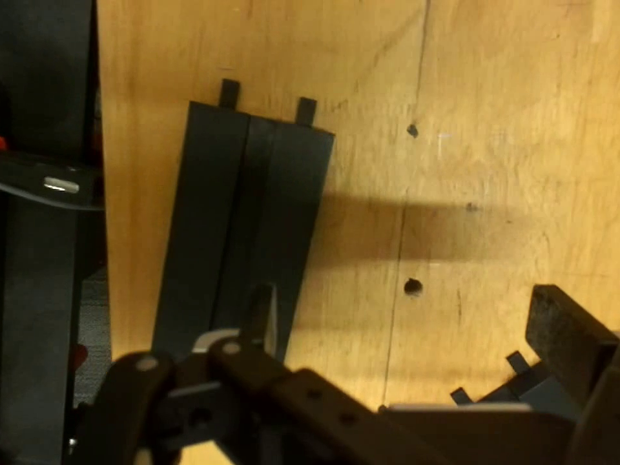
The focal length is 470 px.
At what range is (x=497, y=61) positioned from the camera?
8.53 inches

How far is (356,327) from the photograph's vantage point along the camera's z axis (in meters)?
0.244

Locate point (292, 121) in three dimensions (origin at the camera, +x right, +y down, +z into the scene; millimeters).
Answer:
(-8, -51, 220)

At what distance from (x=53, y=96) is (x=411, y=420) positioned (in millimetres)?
295

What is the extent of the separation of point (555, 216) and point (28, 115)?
309 millimetres

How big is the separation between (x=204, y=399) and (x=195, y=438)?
11 millimetres

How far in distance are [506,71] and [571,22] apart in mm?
35

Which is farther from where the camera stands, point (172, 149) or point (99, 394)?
point (172, 149)

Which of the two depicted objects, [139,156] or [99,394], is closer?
[99,394]

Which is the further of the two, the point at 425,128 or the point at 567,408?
the point at 567,408

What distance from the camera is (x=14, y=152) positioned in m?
0.275

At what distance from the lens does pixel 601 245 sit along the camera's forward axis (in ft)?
0.781

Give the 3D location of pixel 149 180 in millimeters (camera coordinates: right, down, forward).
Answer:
(-76, -25, 224)

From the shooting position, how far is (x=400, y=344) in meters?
0.247

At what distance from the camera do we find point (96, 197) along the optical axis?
268 mm

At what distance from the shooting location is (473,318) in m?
0.245

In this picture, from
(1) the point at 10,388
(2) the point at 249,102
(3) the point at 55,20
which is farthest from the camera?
(1) the point at 10,388

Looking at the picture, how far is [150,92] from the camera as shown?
0.215 meters

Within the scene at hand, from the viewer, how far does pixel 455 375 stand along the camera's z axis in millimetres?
252

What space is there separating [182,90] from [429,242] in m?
0.137

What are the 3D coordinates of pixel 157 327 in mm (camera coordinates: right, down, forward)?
(-72, 45, 225)

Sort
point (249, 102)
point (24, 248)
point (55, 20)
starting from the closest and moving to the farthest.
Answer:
point (249, 102), point (55, 20), point (24, 248)

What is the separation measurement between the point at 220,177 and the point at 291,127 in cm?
3.8
